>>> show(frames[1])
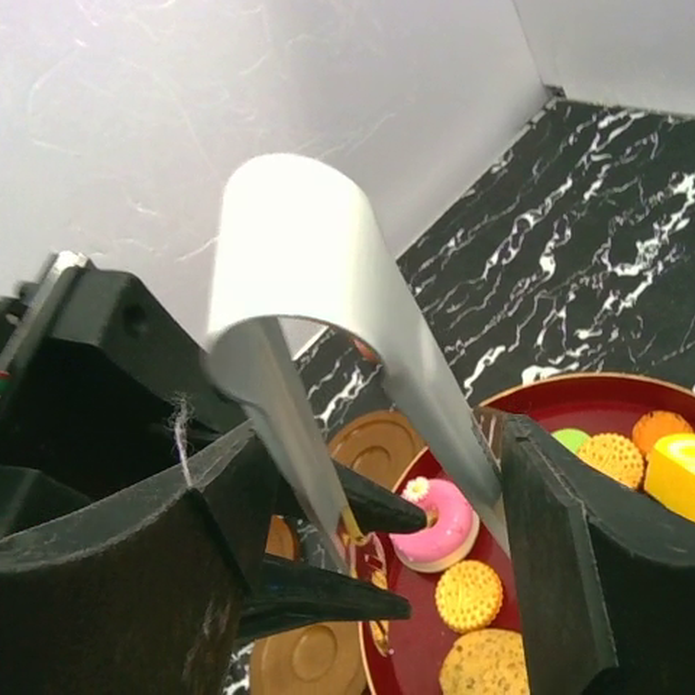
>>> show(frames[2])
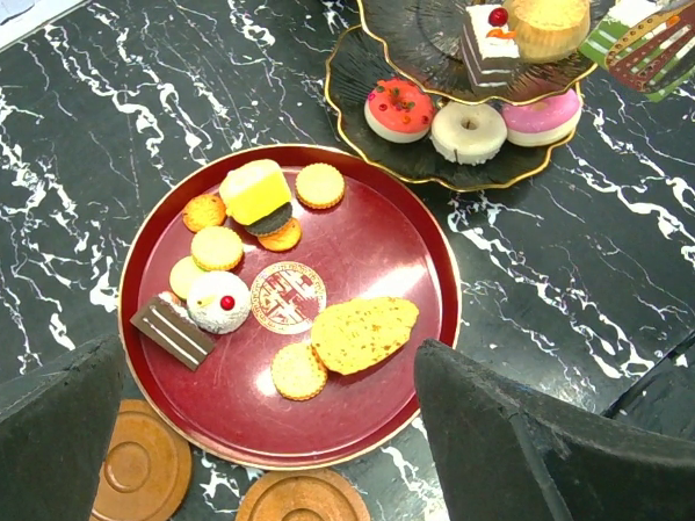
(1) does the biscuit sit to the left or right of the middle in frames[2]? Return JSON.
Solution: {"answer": "left"}
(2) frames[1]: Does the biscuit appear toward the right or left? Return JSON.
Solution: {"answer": "right"}
